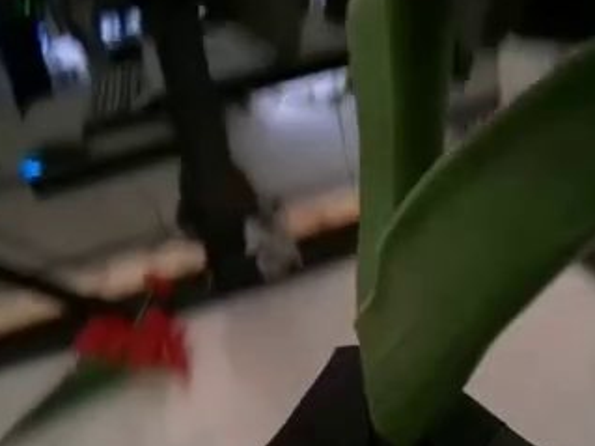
| farther from camera (the spot at pixel (152, 94) vs the spot at pixel (495, 292)) | spot at pixel (152, 94) |
| measured depth of the spot at pixel (517, 249) (mm) | 73 |
| camera depth of the spot at pixel (77, 187) (mm) | 1136 |
| closest to lens, the spot at pixel (323, 247) or the spot at pixel (398, 252) | spot at pixel (398, 252) |
